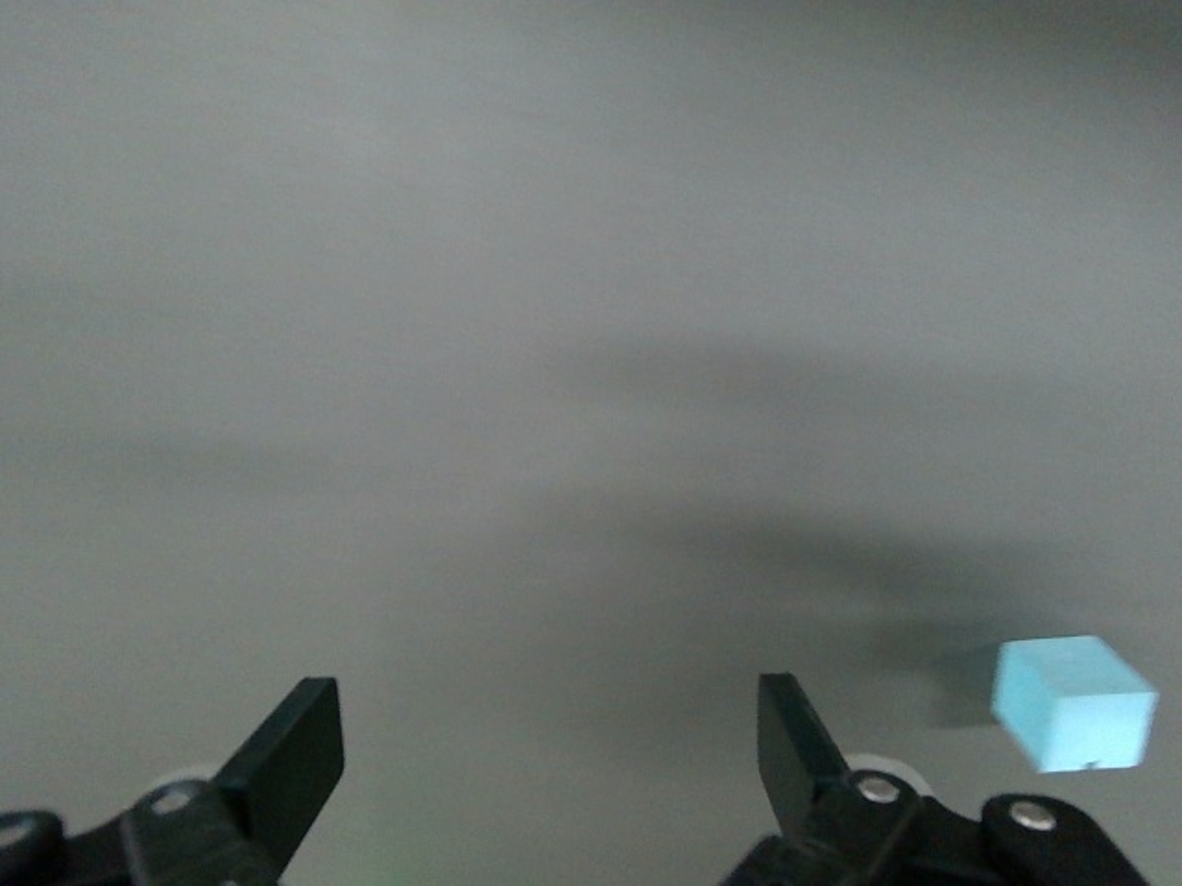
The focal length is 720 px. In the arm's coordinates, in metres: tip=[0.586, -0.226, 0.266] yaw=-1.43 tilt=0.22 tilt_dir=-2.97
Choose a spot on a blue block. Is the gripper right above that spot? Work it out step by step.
Blue block: pixel (1077, 709)
Where the gripper would land: (574, 413)
Error right in the picture ~ 0.305 m
Error up in the picture ~ -0.183 m
Picture right, in the arm's axes = (cos(yaw), sin(yaw)) = (cos(-1.43), sin(-1.43)) = (0.140, -0.990)
Picture up, in the arm's axes = (-sin(yaw), cos(yaw)) = (0.990, 0.140)
Move = error right * picture right + error up * picture up = 0.305 * (0.140, -0.990) + (-0.183) * (0.990, 0.140) = (-0.138, -0.328) m
Goal = tip + move = (0.586, -0.226) + (-0.138, -0.328) = (0.448, -0.554) m
Length of the move = sqrt((-0.138)**2 + (-0.328)**2) = 0.356 m
Lined up (within 0.02 m)? 0.356 >= 0.02, so no
